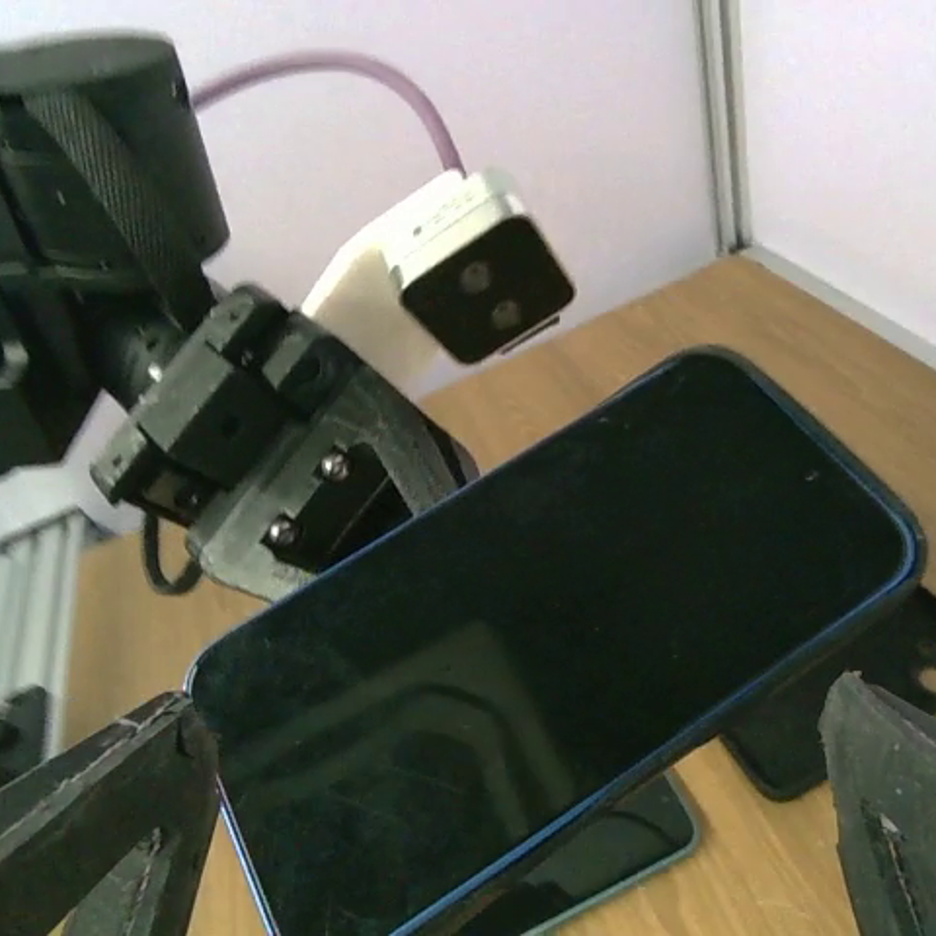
**Question:** Compared with the jaws, is the black phone case at pixel (x=913, y=644) on the left or the right?
A: left
B: right
**Answer:** B: right

**Question:** After a 10 cm push forward along its pointing axis, is the end effector still shy of the black phone case at pixel (x=913, y=644)?
A: Yes
B: No
**Answer:** A: Yes

